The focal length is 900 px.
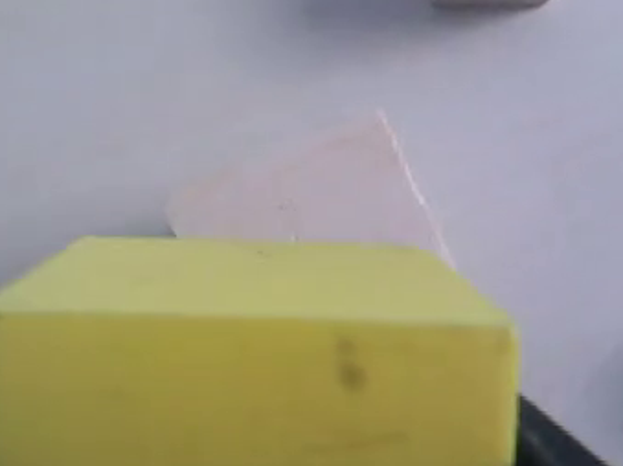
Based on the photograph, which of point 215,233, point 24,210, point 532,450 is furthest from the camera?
point 24,210

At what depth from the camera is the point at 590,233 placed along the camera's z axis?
14.99 inches

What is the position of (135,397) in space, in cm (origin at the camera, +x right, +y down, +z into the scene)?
(-2.0, 1.9, 10.3)

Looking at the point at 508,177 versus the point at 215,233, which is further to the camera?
the point at 508,177

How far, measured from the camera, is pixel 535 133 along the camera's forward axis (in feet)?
1.26

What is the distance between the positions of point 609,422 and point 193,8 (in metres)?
0.24

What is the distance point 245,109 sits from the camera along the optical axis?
0.38m

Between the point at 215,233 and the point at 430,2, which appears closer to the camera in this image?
the point at 215,233

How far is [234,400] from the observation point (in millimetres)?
104

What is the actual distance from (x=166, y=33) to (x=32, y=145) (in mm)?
74

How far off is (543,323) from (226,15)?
0.601ft

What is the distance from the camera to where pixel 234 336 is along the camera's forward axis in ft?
0.34

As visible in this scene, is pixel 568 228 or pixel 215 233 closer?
pixel 215 233

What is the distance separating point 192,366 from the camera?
103 millimetres

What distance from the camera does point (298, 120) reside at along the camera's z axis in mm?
380

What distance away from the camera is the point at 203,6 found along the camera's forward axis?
0.39 meters

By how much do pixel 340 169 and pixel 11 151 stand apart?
0.15 m

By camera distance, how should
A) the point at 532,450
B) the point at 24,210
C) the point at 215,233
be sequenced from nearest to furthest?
the point at 532,450 → the point at 215,233 → the point at 24,210

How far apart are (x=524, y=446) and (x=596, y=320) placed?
11.34 inches

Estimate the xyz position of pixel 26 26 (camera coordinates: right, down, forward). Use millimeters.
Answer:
(-122, -89, 379)

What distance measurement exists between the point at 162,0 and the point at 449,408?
0.31 metres

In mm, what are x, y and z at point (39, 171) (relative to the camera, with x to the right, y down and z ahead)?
(-113, -26, 370)

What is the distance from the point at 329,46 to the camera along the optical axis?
1.266ft
